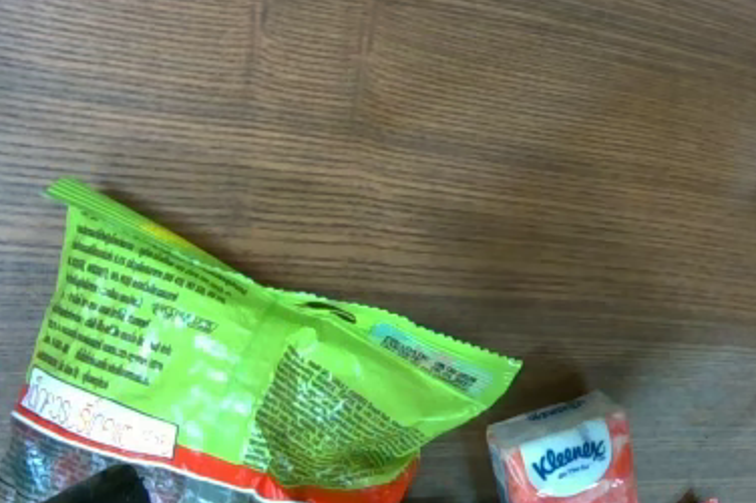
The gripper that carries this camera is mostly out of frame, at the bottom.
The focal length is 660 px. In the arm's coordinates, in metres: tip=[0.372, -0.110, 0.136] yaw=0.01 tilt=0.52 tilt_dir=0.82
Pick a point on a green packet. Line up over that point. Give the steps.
Green packet: at (272, 395)
Spot straight below the gripper: (342, 349)
Offset right in the picture ≈ -0.020 m
Offset up in the picture ≈ -0.012 m
Picture right, in the arm's axes = (cos(yaw), sin(yaw)) = (cos(0.01), sin(0.01)) = (1.000, 0.010)
Picture up, in the arm's axes = (-sin(yaw), cos(yaw)) = (-0.010, 1.000)
Move = offset right · picture right + offset up · picture up = -0.020 · (1.000, 0.010) + (-0.012) · (-0.010, 1.000) = (-0.020, -0.012) m
Target = tip + move = (0.372, -0.110) + (-0.020, -0.012) = (0.352, -0.122) m
Length of the move = √((-0.020)² + (-0.012)²) = 0.023 m
Already lined up (within 0.02 m)? 0.023 ≥ 0.02, so no
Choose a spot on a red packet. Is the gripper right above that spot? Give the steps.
Red packet: at (559, 447)
Spot straight below the gripper: (342, 349)
Offset right in the picture ≈ 0.083 m
Offset up in the picture ≈ -0.046 m
Picture right, in the arm's axes = (cos(yaw), sin(yaw)) = (cos(0.01), sin(0.01)) = (1.000, 0.010)
Picture up, in the arm's axes = (-sin(yaw), cos(yaw)) = (-0.010, 1.000)
Move = offset right · picture right + offset up · picture up = 0.083 · (1.000, 0.010) + (-0.046) · (-0.010, 1.000) = (0.083, -0.045) m
Target = tip + move = (0.372, -0.110) + (0.083, -0.045) = (0.455, -0.155) m
Length of the move = √(0.083² + (-0.045)²) = 0.094 m
Lined up (within 0.02 m)? 0.094 ≥ 0.02, so no
